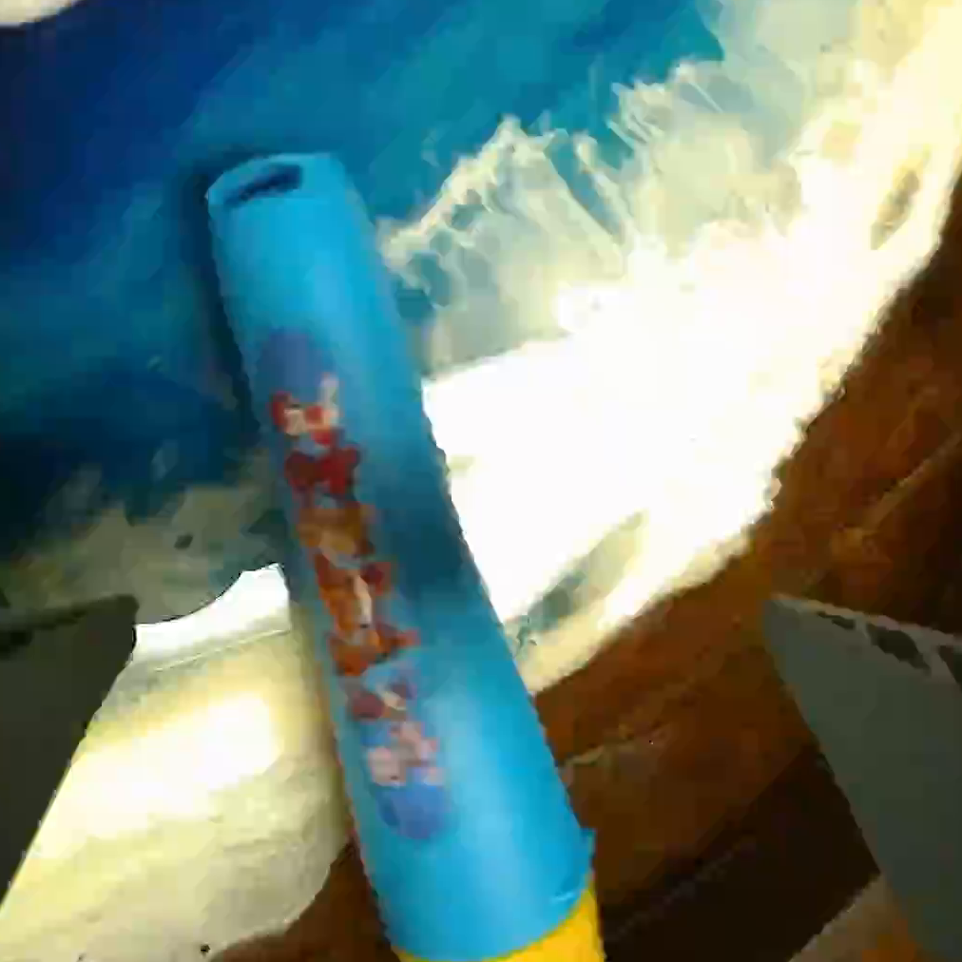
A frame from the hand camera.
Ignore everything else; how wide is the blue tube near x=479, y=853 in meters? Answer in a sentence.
I'd estimate 0.029 m.
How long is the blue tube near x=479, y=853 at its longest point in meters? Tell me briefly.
Looks like 0.135 m.
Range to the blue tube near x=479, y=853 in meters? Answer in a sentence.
The blue tube near x=479, y=853 sits about 0.139 m away.
